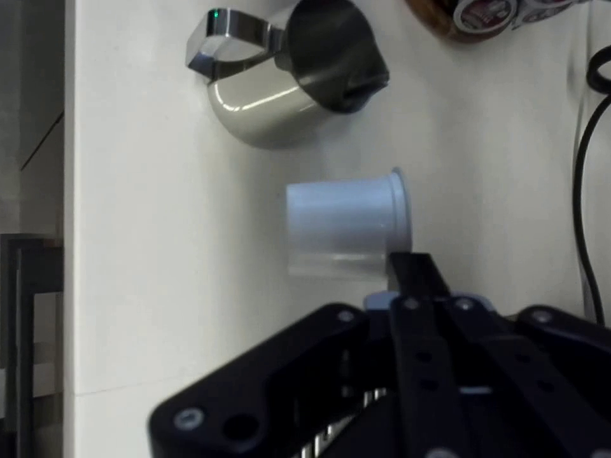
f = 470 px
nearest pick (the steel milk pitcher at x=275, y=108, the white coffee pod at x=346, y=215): the white coffee pod
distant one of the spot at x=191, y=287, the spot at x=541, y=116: the spot at x=541, y=116
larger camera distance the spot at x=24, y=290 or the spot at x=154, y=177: the spot at x=24, y=290
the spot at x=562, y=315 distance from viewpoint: 12 centimetres
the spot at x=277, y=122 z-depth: 28 centimetres
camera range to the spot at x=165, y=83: 29 centimetres
